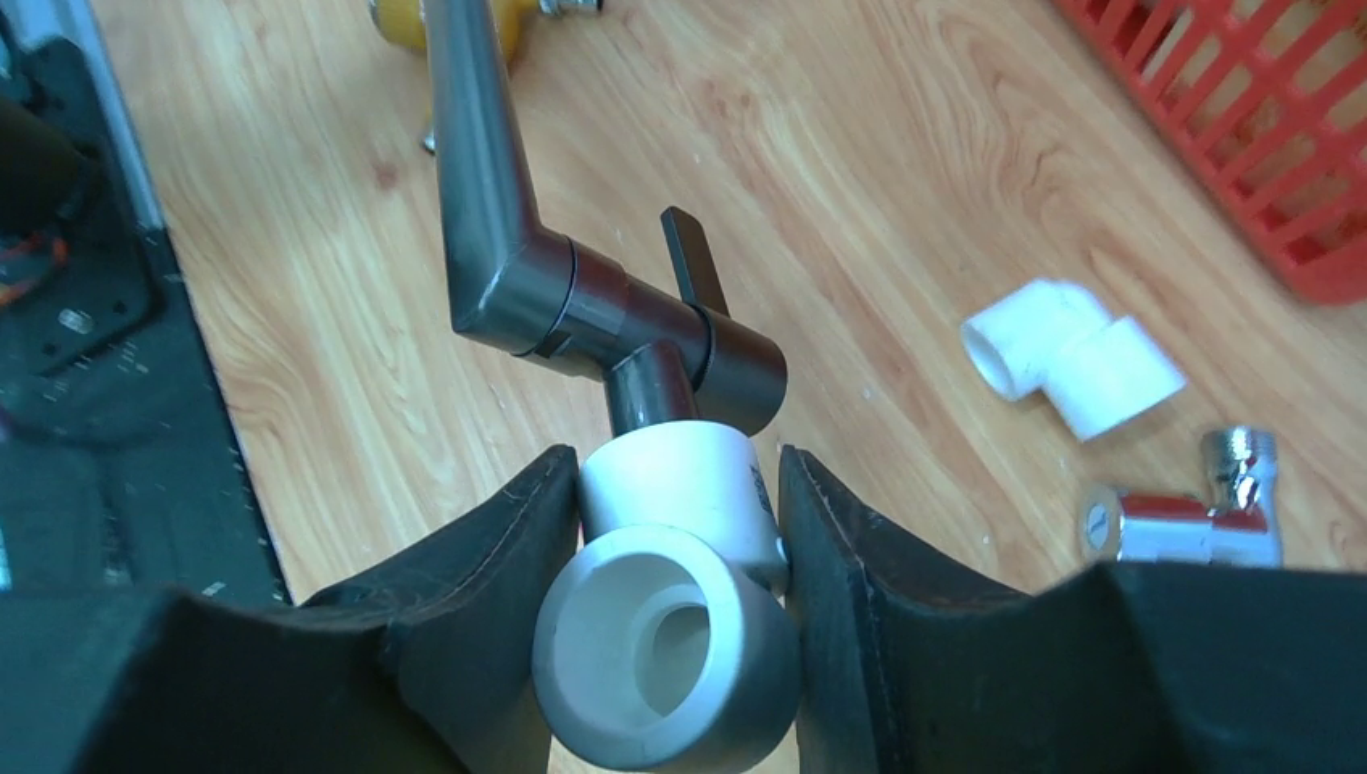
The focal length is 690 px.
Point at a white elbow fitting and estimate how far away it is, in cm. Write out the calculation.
Pixel: (666, 678)
Edges: (547, 596), (774, 596)
Size in pixels = 774 − 547 = 227 px
Physical size ≈ 3.5 cm
Depth = focal length × physical size ÷ size in pixels = 690 × 3.5 ÷ 227 = 10.6 cm
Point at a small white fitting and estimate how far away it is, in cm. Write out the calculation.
Pixel: (1047, 342)
Edges: (1011, 294), (1123, 421)
Size in pixels = √((1123 − 1011)² + (421 − 294)²) = 169 px
Physical size ≈ 5.5 cm
Depth = focal length × physical size ÷ size in pixels = 690 × 5.5 ÷ 169 = 22.5 cm
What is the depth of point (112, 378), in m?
0.330
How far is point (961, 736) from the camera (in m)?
0.054
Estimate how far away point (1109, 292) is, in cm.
26.5
